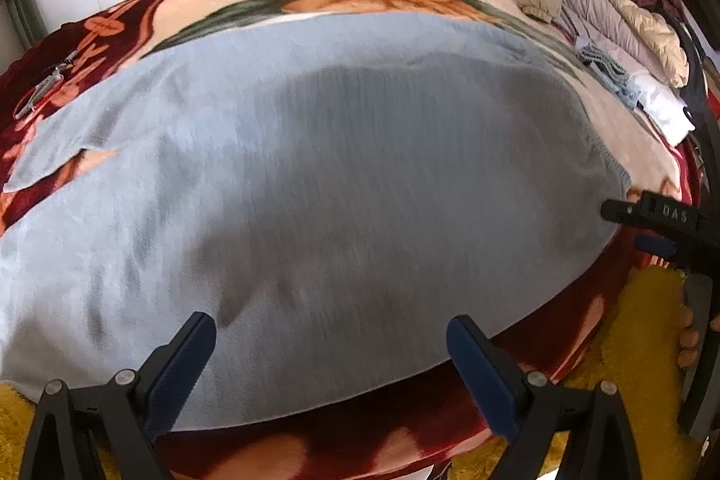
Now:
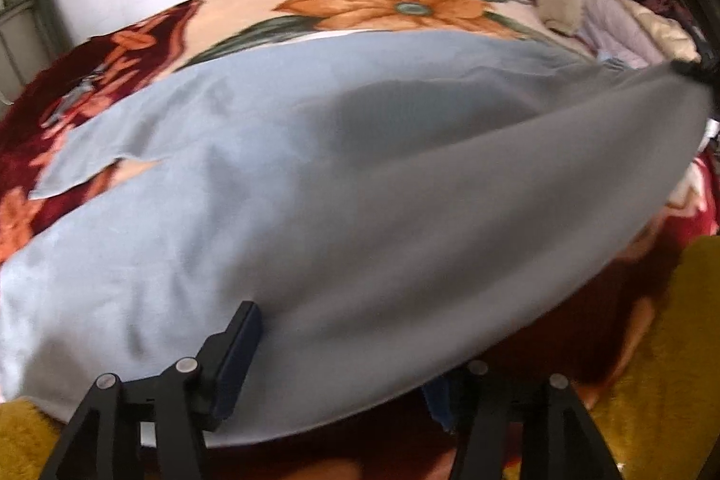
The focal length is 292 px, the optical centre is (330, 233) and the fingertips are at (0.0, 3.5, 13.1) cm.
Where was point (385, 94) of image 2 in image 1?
[333, 80]
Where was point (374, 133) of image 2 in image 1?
[320, 118]
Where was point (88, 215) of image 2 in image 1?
[54, 206]
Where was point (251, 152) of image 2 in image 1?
[202, 140]
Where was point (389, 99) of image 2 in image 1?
[337, 85]
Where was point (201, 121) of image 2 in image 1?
[160, 109]
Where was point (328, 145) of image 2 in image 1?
[274, 132]
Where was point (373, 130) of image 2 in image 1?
[319, 115]
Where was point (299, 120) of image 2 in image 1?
[248, 107]
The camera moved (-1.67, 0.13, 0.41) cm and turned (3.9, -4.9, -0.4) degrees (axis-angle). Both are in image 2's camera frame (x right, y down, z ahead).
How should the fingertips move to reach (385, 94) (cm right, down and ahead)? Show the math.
Same point in image 1: (333, 80)
Lens distortion: too large to triangulate
Depth ≈ 14.6 cm
Right of the camera ≈ 3.0 cm
Down from the camera ≈ -7.6 cm
From the fingertips = (right, down, depth) - fingertips = (3.0, -7.6, 14.6) - (0.0, 3.5, 13.1) = (3.0, -11.1, 1.5) cm
Between the fingers? no
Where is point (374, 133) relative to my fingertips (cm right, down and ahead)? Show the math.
Same point in image 1: (320, 118)
Lens distortion: too large to triangulate
Depth ≈ 15.1 cm
Right of the camera ≈ 2.4 cm
Down from the camera ≈ -5.4 cm
From the fingertips = (right, down, depth) - fingertips = (2.4, -5.4, 15.1) - (0.0, 3.5, 13.1) = (2.4, -8.9, 2.0) cm
Between the fingers? no
